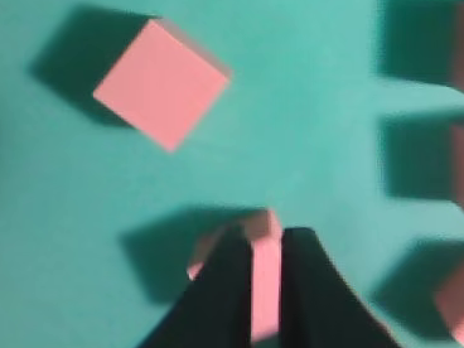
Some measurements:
Counting sideways only, which of the marked cube at pixel (262, 230) or the pink cube at pixel (165, 81) sits farther from the right side of the frame? Answer: The pink cube.
Which way would a fan aimed from the marked cube at pixel (262, 230) at the pink cube at pixel (165, 81) push the air, right or left as seen by the camera? Answer: Left.
